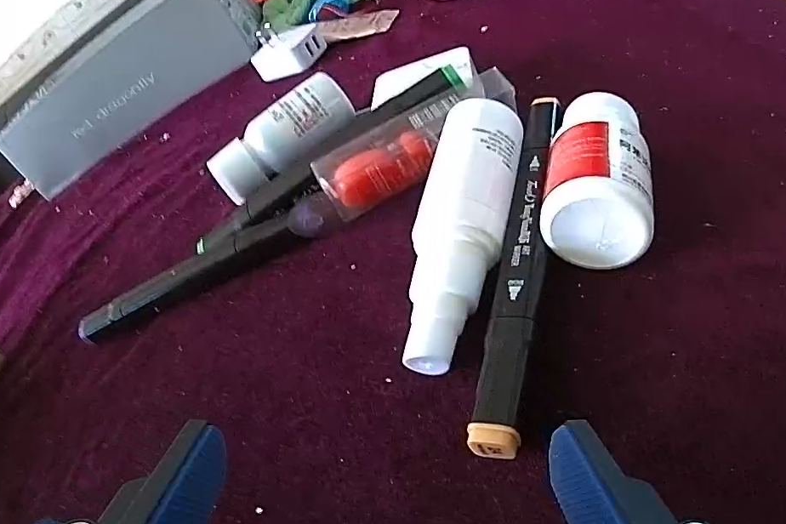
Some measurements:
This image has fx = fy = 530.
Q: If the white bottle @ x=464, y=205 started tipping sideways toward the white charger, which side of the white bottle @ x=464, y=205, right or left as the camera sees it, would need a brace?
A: left
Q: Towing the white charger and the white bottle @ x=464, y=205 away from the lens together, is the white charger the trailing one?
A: no
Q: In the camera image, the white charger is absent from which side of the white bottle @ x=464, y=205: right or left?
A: right
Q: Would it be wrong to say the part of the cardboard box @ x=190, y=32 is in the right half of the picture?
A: yes
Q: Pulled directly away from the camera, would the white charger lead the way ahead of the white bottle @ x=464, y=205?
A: yes
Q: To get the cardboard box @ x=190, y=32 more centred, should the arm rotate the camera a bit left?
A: yes
